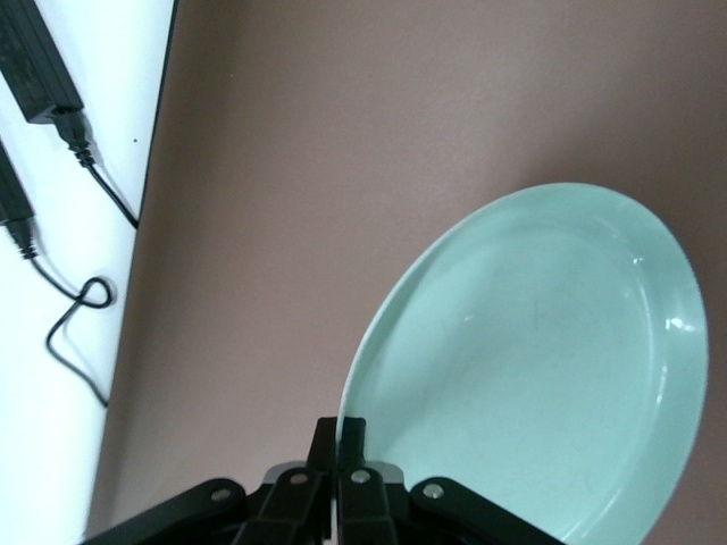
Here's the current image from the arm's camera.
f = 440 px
1. which is nearer, the spot at pixel column 298, row 342 or the spot at pixel column 118, row 445
the spot at pixel column 298, row 342
2. Where in the image can you see a green plate?
column 534, row 365
